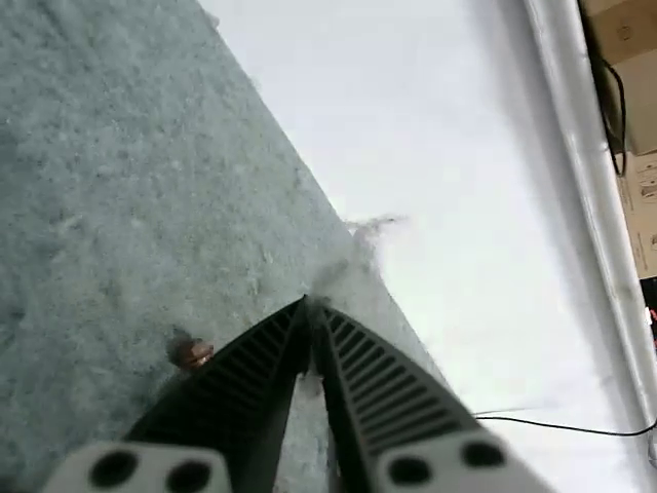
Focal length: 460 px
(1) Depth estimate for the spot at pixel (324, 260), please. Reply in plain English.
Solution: The camera is 0.444 meters from the spot at pixel (324, 260).
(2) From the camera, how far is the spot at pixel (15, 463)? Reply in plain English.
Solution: Depth: 0.159 meters.
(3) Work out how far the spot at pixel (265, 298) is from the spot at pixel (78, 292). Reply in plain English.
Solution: My estimate is 0.144 meters.
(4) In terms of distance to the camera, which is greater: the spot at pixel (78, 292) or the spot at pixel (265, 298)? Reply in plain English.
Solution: Looks like the spot at pixel (265, 298).
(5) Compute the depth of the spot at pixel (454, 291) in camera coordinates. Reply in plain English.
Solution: I'd say 0.566 meters.
